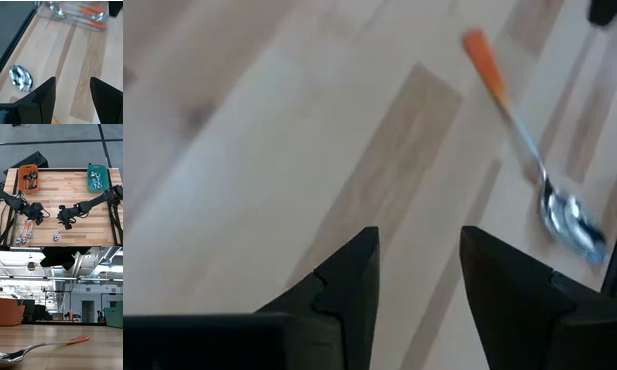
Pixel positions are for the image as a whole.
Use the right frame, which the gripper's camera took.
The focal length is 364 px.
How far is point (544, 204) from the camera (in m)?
0.29
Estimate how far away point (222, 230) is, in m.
0.21
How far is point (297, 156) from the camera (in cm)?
22.7
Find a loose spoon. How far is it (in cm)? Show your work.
Position in the image: (564, 216)
Opposite edges: (461, 41), (593, 263)
Size in the image = √((593 - 461)² + (263 - 41)²) = 258 px
True size ≈ 19.9 cm
Depth = focal length · true size / size in the image = 364 · 19.9 / 258 = 28.1 cm
